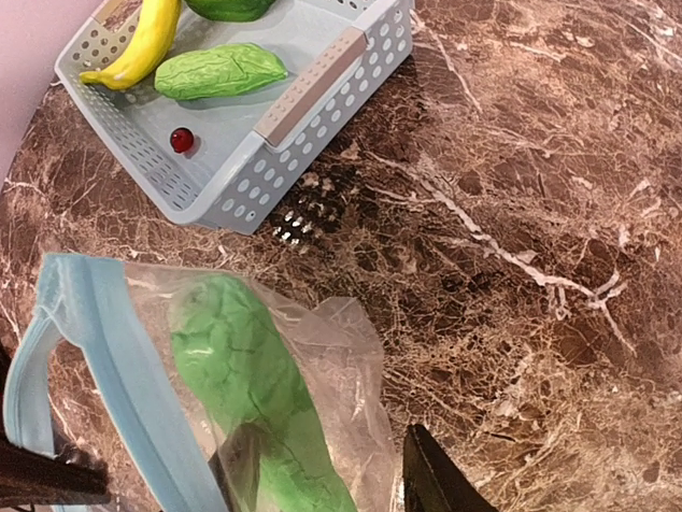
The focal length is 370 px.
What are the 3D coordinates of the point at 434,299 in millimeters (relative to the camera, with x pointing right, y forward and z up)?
(58, 223, -27)

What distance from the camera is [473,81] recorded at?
0.785 ft

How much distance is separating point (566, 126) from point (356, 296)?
191 mm

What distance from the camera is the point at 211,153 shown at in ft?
0.915

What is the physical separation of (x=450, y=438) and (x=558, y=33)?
0.316 metres

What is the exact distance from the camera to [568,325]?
0.199m

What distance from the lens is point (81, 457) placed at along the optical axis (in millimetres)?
67

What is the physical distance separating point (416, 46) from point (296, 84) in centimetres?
13.8

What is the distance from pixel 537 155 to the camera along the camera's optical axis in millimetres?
220

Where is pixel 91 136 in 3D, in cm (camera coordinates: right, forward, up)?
(-27.9, 33.4, 13.6)

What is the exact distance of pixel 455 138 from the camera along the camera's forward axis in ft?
0.773

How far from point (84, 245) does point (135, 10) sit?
25.3cm

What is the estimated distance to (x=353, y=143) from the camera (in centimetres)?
25.3

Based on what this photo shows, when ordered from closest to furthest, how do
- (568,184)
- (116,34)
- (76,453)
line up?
(76,453), (568,184), (116,34)

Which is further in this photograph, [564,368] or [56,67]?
[56,67]

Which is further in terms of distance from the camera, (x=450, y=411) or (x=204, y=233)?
(x=204, y=233)

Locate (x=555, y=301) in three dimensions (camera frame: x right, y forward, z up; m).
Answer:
(0.135, 0.204, -0.029)

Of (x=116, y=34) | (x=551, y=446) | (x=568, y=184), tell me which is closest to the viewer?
(x=551, y=446)

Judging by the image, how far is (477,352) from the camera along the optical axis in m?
0.211

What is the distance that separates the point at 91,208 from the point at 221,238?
0.566 feet

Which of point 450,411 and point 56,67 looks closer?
point 450,411

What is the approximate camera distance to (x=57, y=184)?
0.339 metres

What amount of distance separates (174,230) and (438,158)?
0.688 ft
